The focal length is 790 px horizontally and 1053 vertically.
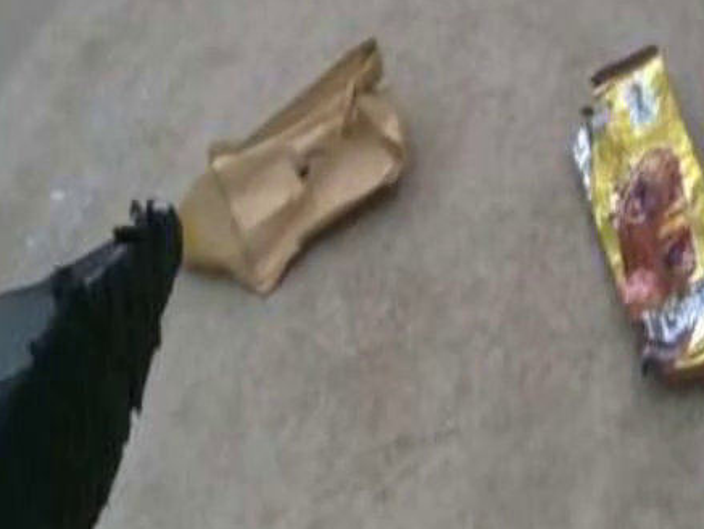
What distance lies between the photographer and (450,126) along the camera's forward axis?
597mm

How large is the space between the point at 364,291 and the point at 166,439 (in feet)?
0.471

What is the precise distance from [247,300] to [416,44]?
0.760ft

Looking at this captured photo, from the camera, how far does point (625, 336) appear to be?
17.72 inches

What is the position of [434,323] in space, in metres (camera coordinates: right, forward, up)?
(0.053, 0.498, -0.028)

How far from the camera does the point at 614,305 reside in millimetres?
465

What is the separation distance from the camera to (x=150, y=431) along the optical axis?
0.518m

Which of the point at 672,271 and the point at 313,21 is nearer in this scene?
the point at 672,271

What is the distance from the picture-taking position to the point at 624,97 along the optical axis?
1.740 feet

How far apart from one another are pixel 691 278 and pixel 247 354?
0.284 m

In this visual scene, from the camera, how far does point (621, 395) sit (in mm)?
430

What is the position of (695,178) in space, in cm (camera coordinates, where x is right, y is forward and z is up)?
(21.8, 47.7, 4.1)

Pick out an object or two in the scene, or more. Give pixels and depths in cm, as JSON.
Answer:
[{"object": "paper bag", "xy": [302, 171], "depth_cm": 55.4}, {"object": "wrapper", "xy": [672, 216], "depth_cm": 47.3}]

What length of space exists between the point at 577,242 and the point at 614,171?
0.046 meters

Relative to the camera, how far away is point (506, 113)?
0.587m

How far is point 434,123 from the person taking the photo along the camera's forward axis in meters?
0.604

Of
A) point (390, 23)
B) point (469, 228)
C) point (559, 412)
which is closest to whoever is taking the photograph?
point (559, 412)

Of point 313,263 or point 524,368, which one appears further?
point 313,263
